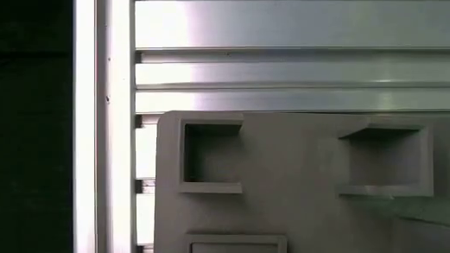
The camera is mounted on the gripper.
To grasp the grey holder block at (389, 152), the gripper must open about 0.047 metres.
